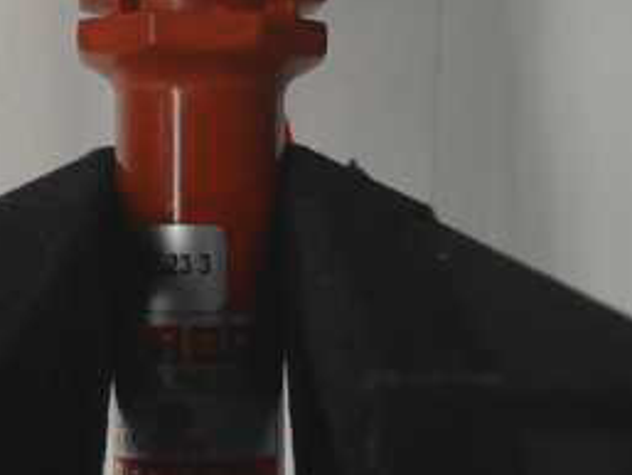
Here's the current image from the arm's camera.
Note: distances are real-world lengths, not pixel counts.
What's the length of the vector from the spot at <431, 102> to the spot at <153, 417>? Use a full sentence.
Answer: A string stretched from the spot at <431, 102> to the spot at <153, 417> would measure 75 millimeters.
What's the length of the vector from the spot at <134, 239> to the soldering iron at <197, 15>? Use a full sentence.
Answer: A string stretched from the spot at <134, 239> to the soldering iron at <197, 15> would measure 22 millimeters.
What's the length of the vector from the spot at <601, 166> to the spot at <30, 274>? Use a full sentence.
Answer: A string stretched from the spot at <601, 166> to the spot at <30, 274> would measure 129 millimeters.
What's the length of the vector from the spot at <394, 18> to the spot at <556, 65>? Use a full sentence.
Answer: A string stretched from the spot at <394, 18> to the spot at <556, 65> would measure 28 millimeters.
